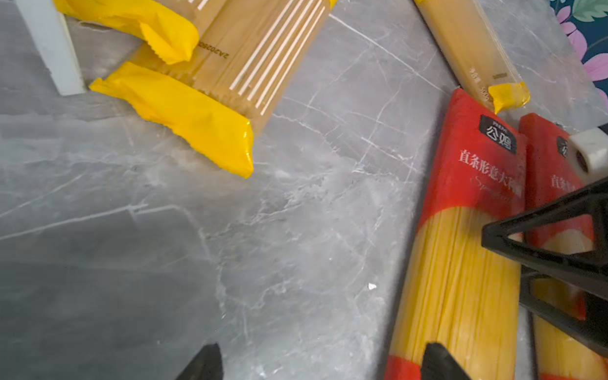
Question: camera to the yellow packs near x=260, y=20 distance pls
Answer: Around 21.5 centimeters

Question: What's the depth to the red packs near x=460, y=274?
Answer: Around 21.5 centimeters

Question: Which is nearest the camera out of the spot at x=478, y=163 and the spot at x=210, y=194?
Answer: The spot at x=210, y=194

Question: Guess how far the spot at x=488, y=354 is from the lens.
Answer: Around 20.4 centimeters

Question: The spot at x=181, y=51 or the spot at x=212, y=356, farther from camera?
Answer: The spot at x=181, y=51

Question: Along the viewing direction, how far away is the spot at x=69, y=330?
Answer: Around 15.9 centimeters

